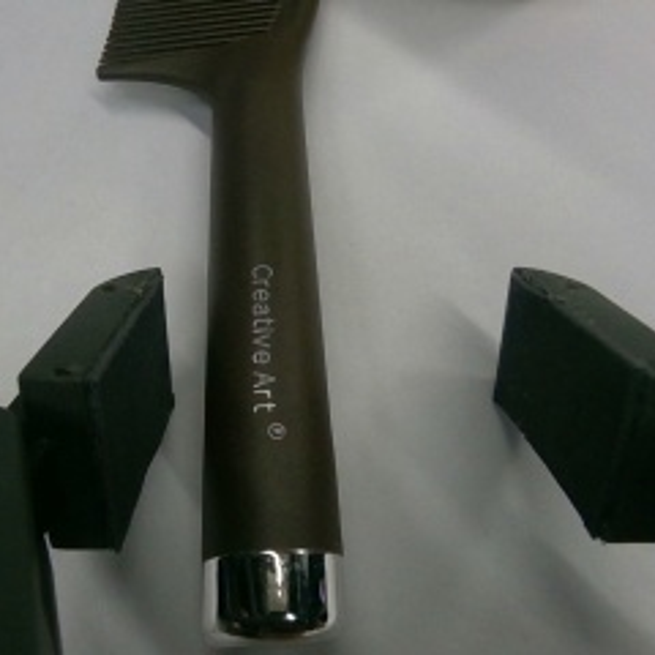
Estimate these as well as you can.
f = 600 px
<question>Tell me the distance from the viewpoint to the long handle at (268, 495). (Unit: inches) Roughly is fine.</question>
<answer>3 in.</answer>
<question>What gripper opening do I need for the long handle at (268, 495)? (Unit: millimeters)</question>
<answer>16 mm.</answer>
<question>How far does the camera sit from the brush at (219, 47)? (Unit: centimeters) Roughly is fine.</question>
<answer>13 cm.</answer>
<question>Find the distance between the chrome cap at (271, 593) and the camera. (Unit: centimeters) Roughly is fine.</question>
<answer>7 cm.</answer>
